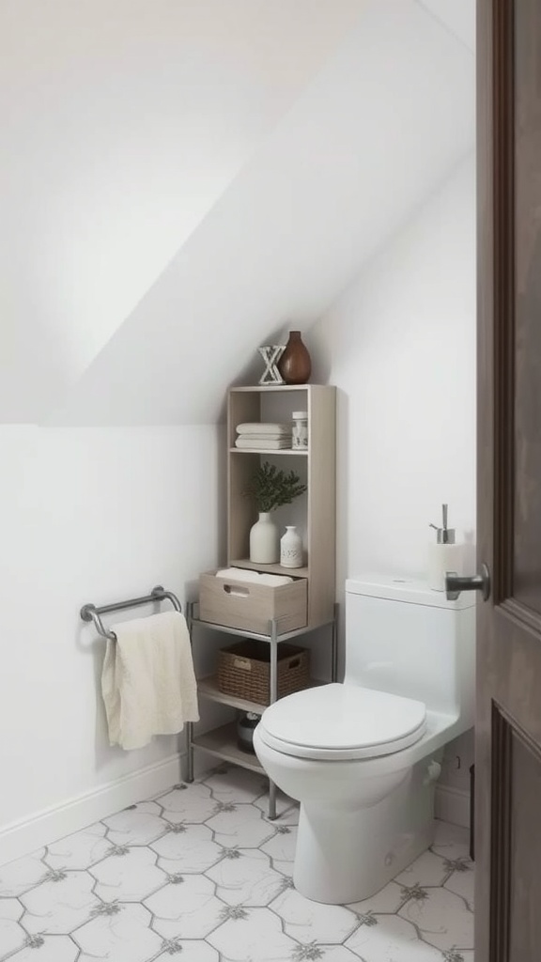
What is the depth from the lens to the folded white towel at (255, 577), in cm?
289.5
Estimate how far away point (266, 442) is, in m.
2.949
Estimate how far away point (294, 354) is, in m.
2.938
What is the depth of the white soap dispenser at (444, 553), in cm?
257.2
